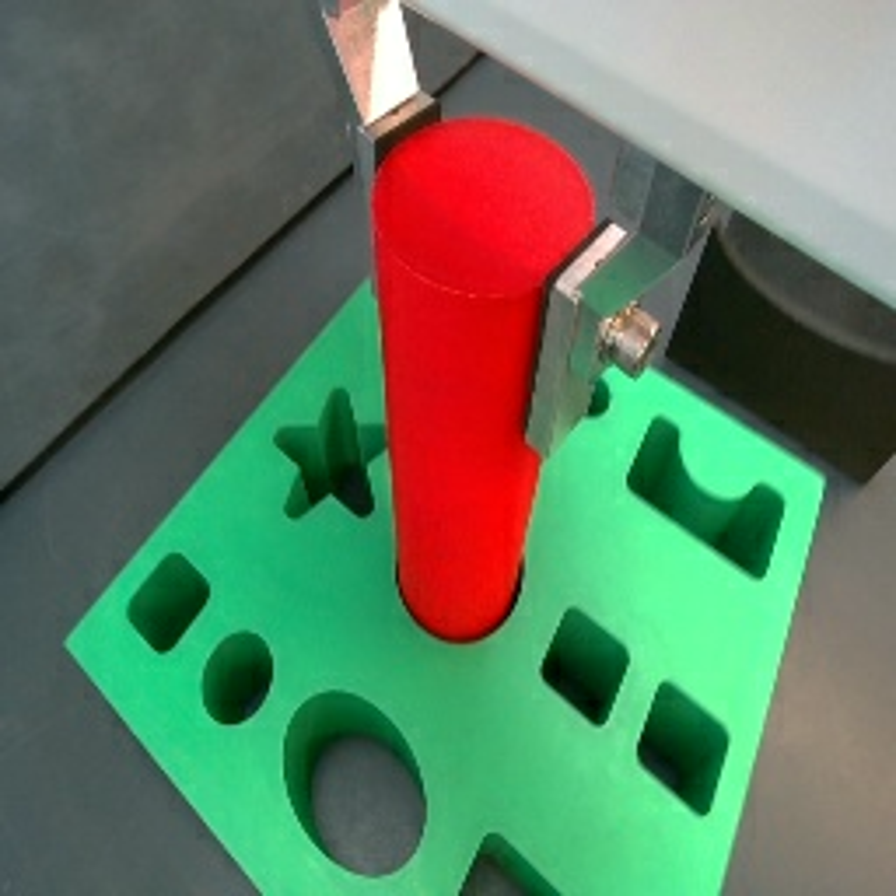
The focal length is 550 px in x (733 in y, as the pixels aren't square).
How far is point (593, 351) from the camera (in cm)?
10.8
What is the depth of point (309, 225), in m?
0.40
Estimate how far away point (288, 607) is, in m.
0.22
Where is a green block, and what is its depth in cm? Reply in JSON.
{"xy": [603, 740], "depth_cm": 19.3}
